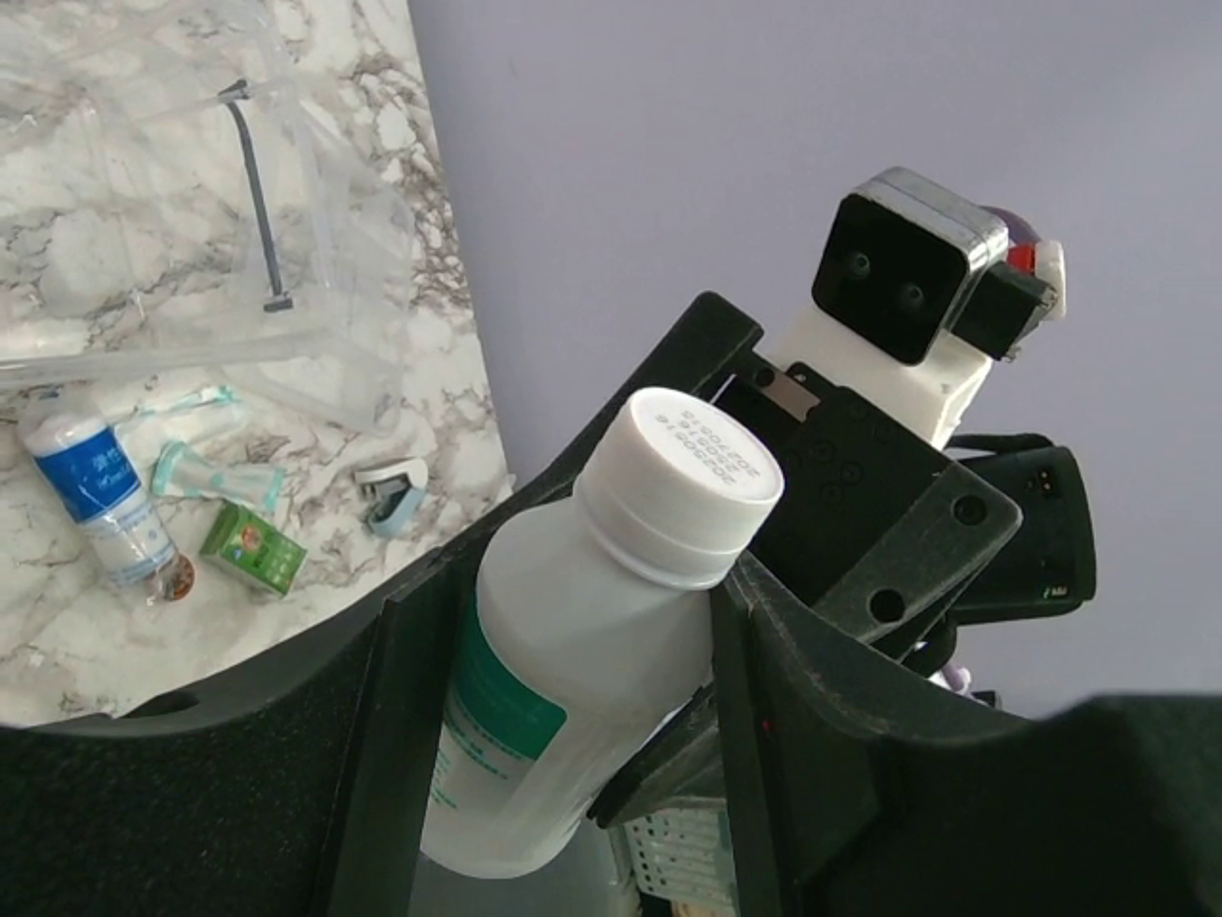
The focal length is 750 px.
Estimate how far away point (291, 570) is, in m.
0.468
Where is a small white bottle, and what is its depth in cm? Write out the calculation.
Pixel: (587, 640)
Opposite edges: (477, 596), (698, 684)
Span in pixels = √((698 - 477)² + (684 - 596)²) = 238 px
Physical span ≈ 4.0 cm
Distance from the camera = focal length · physical span / span in pixels = 750 · 4.0 / 238 = 12.6 cm
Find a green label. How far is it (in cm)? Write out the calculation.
Pixel: (510, 715)
Opposite edges: (460, 647), (543, 749)
Span in pixels = √((543 - 460)² + (749 - 647)²) = 132 px
Physical span ≈ 2.2 cm
Distance from the camera = focal length · physical span / span in pixels = 750 · 2.2 / 132 = 12.5 cm
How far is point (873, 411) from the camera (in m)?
0.206
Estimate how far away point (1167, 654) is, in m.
0.686
